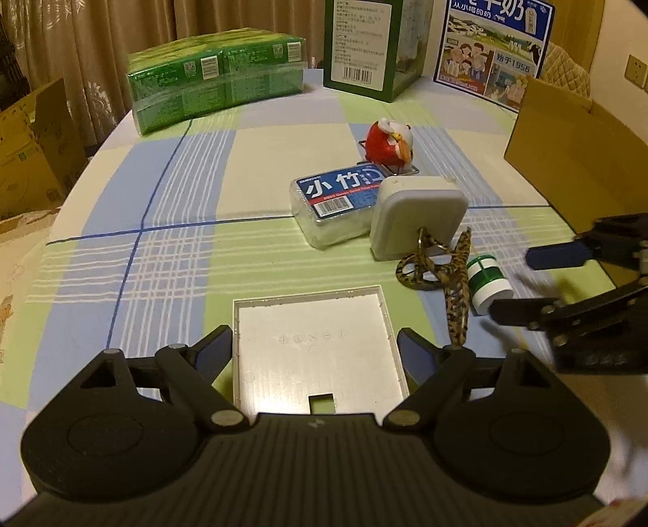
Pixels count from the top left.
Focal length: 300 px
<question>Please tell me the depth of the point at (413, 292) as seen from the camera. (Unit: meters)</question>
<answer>0.209</answer>
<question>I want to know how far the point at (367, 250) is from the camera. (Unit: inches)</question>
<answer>9.2</answer>
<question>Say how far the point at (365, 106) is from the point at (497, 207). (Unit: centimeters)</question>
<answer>25.9</answer>
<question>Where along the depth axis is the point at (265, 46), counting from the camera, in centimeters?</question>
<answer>35.6</answer>
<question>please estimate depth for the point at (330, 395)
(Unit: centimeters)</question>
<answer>13.9</answer>
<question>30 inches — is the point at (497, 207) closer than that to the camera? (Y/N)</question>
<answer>Y.</answer>
